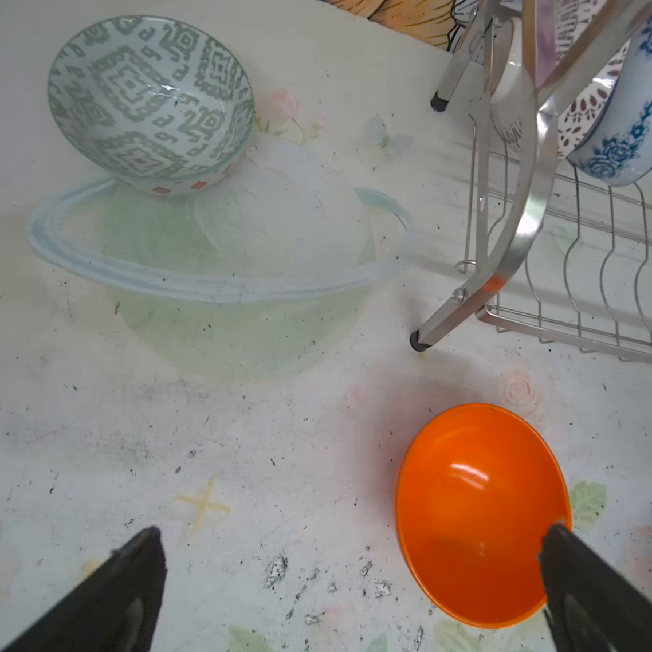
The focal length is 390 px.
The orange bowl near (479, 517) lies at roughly 26.9 centimetres from the camera.
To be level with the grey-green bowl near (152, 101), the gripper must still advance 26.6 centimetres.
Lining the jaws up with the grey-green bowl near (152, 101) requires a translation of 14.5 centimetres left and 10.2 centimetres up.
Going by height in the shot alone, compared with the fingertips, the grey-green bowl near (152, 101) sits higher.
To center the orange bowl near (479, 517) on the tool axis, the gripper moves 8.9 centimetres right and 14.1 centimetres down.
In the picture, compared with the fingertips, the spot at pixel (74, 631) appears lower.
